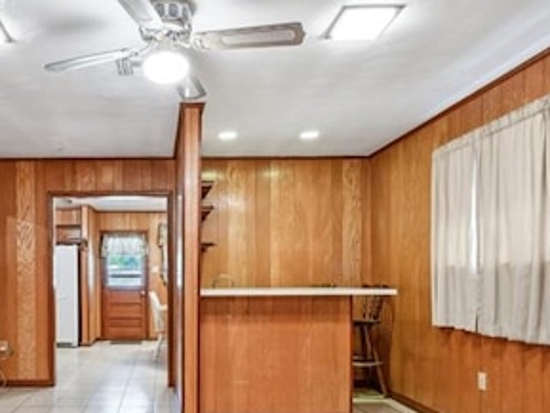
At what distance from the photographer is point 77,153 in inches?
201

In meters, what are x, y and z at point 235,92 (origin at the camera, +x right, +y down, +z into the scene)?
(-0.34, -0.82, 3.86)

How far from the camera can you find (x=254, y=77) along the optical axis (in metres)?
3.61

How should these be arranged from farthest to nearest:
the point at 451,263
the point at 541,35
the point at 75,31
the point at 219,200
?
the point at 219,200, the point at 451,263, the point at 541,35, the point at 75,31

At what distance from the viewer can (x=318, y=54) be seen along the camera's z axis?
3.36 m

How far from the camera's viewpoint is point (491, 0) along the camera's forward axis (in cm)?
296

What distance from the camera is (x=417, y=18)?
3.04 metres

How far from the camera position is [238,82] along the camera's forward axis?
3.68m

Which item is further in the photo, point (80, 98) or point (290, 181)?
point (290, 181)

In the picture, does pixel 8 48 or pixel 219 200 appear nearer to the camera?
pixel 8 48

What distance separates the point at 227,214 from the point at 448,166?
7.31 feet

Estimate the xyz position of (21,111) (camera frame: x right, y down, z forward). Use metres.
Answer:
(-2.04, -0.78, 3.76)

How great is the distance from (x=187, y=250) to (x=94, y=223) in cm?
580

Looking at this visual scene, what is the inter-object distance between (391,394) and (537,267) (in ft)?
7.86

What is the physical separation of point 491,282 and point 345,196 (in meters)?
2.35

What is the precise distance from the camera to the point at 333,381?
4131 millimetres

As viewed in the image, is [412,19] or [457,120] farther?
[457,120]

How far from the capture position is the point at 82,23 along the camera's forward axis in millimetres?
2623

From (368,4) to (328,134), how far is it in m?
2.32

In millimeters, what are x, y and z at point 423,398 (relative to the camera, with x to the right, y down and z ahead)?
(1257, 1736, 4630)

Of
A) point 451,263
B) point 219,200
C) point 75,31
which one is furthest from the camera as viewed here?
point 219,200

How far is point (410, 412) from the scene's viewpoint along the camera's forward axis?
4.70 m

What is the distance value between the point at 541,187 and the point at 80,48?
2852 millimetres
